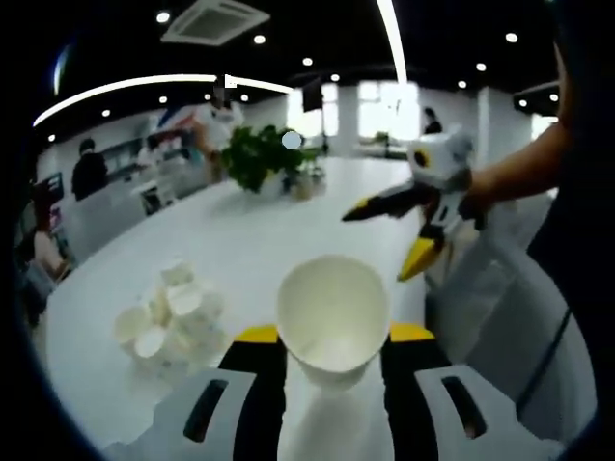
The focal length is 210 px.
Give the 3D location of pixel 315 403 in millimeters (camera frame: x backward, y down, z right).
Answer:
(-171, 195, 3)

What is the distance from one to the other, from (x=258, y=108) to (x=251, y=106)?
11.02 inches

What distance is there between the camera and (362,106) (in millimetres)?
4389

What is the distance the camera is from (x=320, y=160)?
175.9cm

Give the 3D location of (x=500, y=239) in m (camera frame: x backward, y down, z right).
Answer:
(-0.187, 0.010, 0.260)

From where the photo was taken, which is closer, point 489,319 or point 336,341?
point 336,341

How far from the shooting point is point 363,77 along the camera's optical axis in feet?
13.201

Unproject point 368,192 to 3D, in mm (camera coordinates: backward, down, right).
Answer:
(-830, -162, 254)

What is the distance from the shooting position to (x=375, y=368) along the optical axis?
0.667 feet

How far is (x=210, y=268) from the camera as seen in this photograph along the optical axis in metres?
0.428

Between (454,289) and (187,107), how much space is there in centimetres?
598.8

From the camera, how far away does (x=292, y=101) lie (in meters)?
4.854

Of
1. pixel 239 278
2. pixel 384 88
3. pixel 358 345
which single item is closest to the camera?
pixel 358 345

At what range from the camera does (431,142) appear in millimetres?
190

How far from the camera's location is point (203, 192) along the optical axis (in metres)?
1.133

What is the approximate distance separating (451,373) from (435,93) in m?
5.532

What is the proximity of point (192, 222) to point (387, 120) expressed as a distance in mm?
5007

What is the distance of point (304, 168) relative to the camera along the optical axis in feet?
2.505

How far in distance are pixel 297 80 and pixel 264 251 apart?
574.4cm

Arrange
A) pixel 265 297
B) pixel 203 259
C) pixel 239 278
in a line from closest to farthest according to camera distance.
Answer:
pixel 265 297 → pixel 239 278 → pixel 203 259

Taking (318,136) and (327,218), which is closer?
(327,218)

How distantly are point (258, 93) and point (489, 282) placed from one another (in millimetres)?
6656

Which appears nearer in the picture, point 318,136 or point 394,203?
point 394,203
